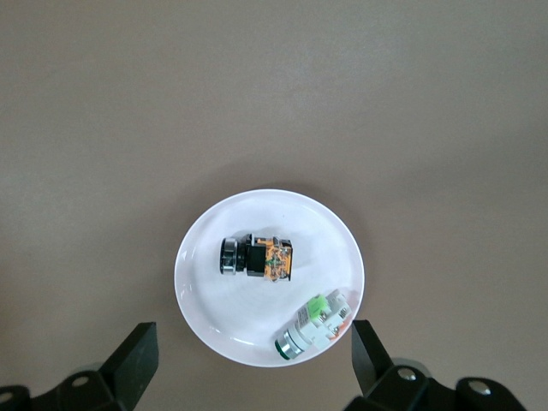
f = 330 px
(1) Is it more than 200 mm from the camera to the surface at 115,160?
(A) No
(B) Yes
Solution: B
(2) Compute the norm of the vector from the surface at 201,266 to the surface at 115,160.
(A) 132 mm
(B) 94 mm
(C) 187 mm
Solution: A
(3) Compute the depth of the surface at 262,276 in camera coordinates.
(A) 335 mm
(B) 153 mm
Solution: A
(4) From this vantage point, how far off is the surface at 377,108?
(A) 2253 mm
(B) 307 mm
(C) 596 mm
(D) 1159 mm
Solution: B
(5) how far is the surface at 377,108 from the surface at 285,255 in real life
(A) 161 mm
(B) 624 mm
(C) 317 mm
(D) 82 mm
Solution: A
(6) Camera distance of the surface at 325,290?
(A) 337 mm
(B) 1473 mm
(C) 551 mm
(D) 900 mm
Solution: A
